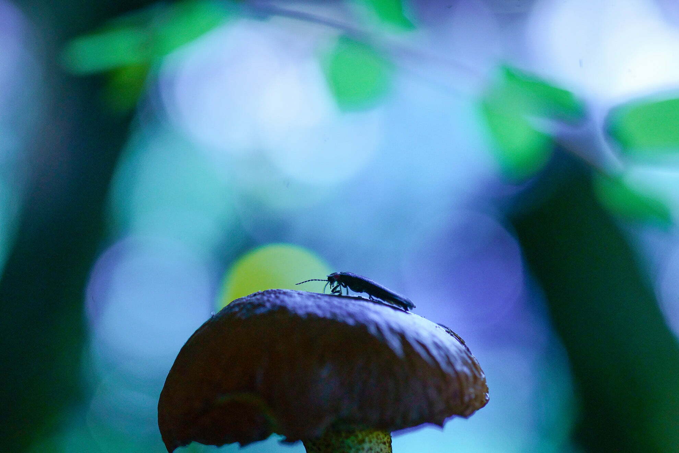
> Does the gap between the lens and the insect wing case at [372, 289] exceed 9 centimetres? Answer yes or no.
no
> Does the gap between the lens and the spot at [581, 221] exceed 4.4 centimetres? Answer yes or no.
yes
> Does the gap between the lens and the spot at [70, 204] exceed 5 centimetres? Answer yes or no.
yes
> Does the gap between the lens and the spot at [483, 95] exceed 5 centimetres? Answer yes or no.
yes
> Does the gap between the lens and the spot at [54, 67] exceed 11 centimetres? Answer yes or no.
no
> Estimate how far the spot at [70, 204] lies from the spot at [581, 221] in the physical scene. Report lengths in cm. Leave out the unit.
9.3
